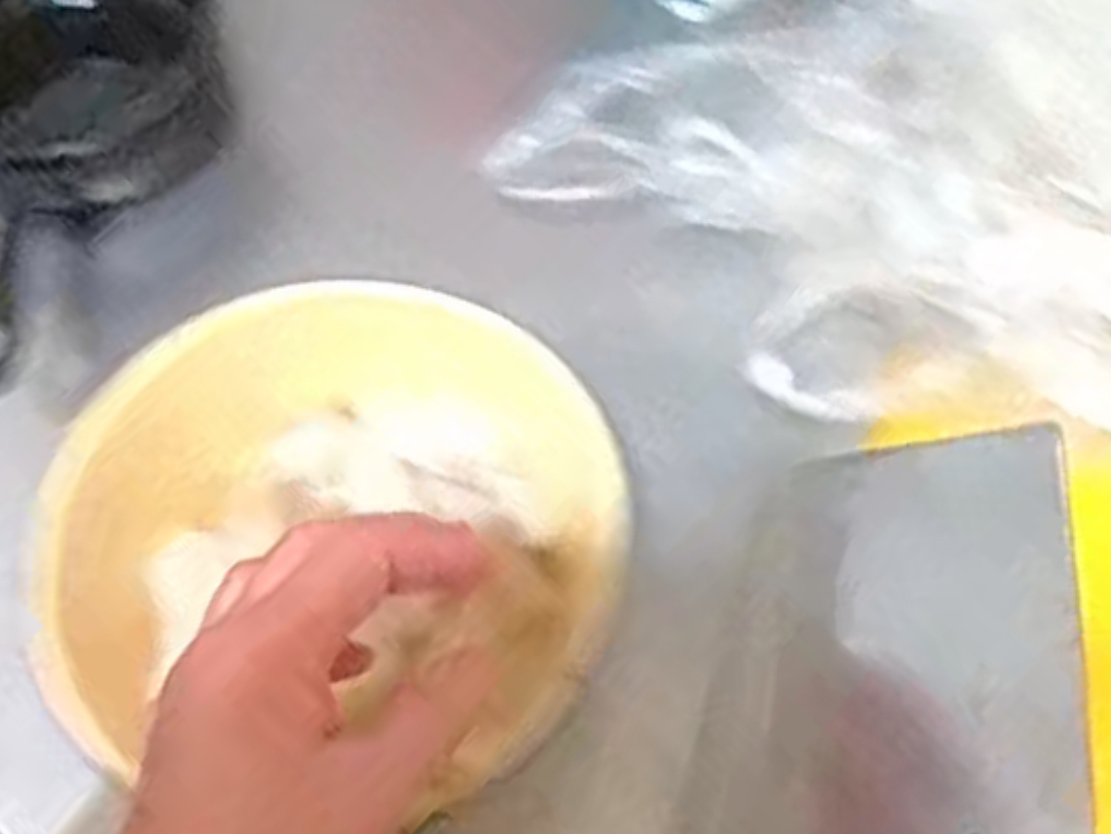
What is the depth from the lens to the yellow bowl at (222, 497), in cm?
48.6
